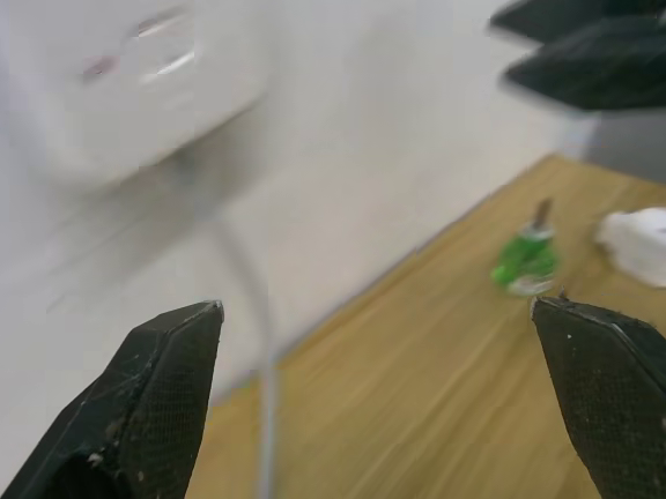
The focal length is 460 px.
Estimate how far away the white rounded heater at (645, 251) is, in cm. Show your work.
Real size ≈ 6.4 cm
Opposite edges: (635, 277), (665, 207)
Size in pixels = √((665 - 635)² + (277 - 207)²) = 76 px
Depth = focal length · real size / size in pixels = 460 · 6.4 / 76 = 38.7 cm
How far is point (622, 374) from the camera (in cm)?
7.2
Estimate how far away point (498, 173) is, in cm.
45.4
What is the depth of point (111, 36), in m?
0.124
